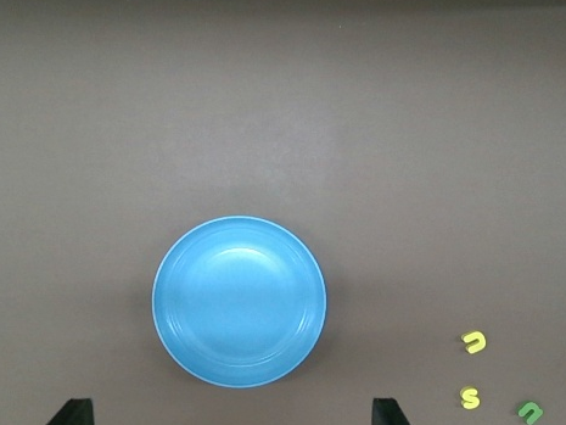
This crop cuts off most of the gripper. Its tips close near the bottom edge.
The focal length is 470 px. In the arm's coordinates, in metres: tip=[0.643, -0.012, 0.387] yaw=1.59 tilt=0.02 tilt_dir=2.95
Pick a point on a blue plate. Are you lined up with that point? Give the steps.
Blue plate: at (240, 302)
Spot straight below the gripper: (254, 260)
Error right in the picture: about -0.018 m
Error up in the picture: about -0.050 m
Picture right, in the arm's axes = (cos(yaw), sin(yaw)) = (cos(1.59), sin(1.59)) = (-0.019, 1.000)
Picture up, in the arm's axes = (-sin(yaw), cos(yaw)) = (-1.000, -0.019)
Move = error right * picture right + error up * picture up = -0.018 * (-0.019, 1.000) + (-0.050) * (-1.000, -0.019) = (0.050, -0.017) m
Target = tip + move = (0.643, -0.012) + (0.050, -0.017) = (0.693, -0.029) m
Distance to move = sqrt(0.050^2 + (-0.017)^2) = 0.053 m
Lined up (within 0.02 m)? 0.053 >= 0.02, so no
